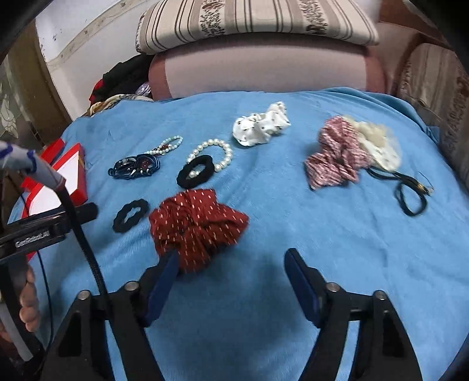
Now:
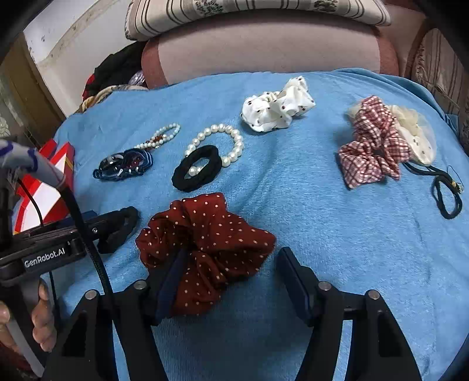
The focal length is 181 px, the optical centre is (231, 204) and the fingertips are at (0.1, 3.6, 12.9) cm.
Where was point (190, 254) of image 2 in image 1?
[189, 227]
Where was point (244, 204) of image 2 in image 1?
[229, 198]
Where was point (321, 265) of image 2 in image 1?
[282, 241]
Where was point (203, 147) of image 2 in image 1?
[201, 156]
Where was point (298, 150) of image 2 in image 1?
[272, 160]
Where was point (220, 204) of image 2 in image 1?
[212, 196]
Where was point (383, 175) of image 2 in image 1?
[343, 179]
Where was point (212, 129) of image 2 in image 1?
[209, 143]
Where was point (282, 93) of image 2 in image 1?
[265, 115]
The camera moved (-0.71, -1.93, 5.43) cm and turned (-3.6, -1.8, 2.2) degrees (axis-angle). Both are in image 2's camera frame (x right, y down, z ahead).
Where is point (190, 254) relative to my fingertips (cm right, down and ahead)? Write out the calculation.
Same point in image 1: (189, 227)
Lens distortion: small
Corrected for the turn = (189, 227) rotated by (3.6, 1.8, -2.2) degrees = (196, 217)
Disparity in y = 217 - 254 = -37 px
Pixels from centre = 217 - 204 = 13 px
Depth = (focal length · move down - pixels from centre · move ahead) / disparity = (181 · (-1.93) - 13 · 5.43) / (-37) = (-349.33 - 70.59) / (-37) = -419.92 / (-37) = 11.3 cm
Right of the camera ≈ -2.6 cm
Down from the camera ≈ 3.3 cm
From the fingertips = (right, down, depth) - fingertips = (-2.6, 3.3, 11.3) - (0.1, 3.6, 12.9) = (-2.7, -0.3, -1.6) cm
Between the fingers? maybe
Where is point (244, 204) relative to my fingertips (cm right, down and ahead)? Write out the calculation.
Same point in image 1: (229, 198)
Lens distortion: small
Corrected for the turn = (229, 198) rotated by (3.6, 1.8, -2.2) degrees = (234, 187)
Disparity in y = 187 - 204 = -17 px
Pixels from centre = 187 - 204 = -17 px
Depth = (focal length · move down - pixels from centre · move ahead) / disparity = (181 · (-1.93) - (-17) · 5.43) / (-17) = (-349.33 - (-92.31)) / (-17) = -257.02 / (-17) = 15.1 cm
Right of the camera = (x - centre x) · depth / focal length = (244 - 231) · 15.1 / 181 = 1.1 cm
Down from the camera = (y - centre y) · depth / focal length = (204 - 204) · 15.1 / 181 = 0.0 cm
From the fingertips = (right, down, depth) - fingertips = (1.1, 0.0, 15.1) - (0.1, 3.6, 12.9) = (1.0, -3.6, 2.2) cm
Between the fingers? no
